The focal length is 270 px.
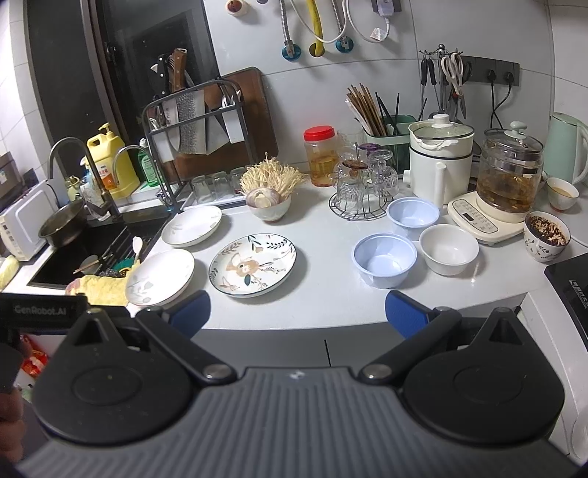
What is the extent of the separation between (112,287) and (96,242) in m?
0.621

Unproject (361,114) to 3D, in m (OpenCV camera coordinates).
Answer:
(0.176, -0.307, 0.690)

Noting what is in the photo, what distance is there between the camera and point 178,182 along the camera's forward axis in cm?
84.2

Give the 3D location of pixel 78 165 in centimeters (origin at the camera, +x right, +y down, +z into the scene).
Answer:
(-109.9, -30.6, 101.5)

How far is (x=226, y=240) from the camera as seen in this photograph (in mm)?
674

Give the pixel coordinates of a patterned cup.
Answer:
(547,237)

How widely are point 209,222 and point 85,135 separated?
0.909 meters

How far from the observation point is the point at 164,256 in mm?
612

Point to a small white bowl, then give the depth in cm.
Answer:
(448, 249), 49.2 cm

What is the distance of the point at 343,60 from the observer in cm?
69.3

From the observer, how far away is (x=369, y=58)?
682mm

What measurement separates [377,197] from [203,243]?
1.497 ft

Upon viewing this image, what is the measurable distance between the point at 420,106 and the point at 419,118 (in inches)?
3.22

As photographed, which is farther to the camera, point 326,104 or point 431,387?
point 326,104

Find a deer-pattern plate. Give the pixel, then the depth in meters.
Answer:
(253, 264), 0.566 meters

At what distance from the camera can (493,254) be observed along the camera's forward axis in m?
0.454

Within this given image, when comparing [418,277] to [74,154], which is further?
[74,154]

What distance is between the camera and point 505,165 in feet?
1.375

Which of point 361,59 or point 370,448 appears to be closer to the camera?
point 370,448

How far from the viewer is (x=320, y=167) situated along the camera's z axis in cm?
79.7
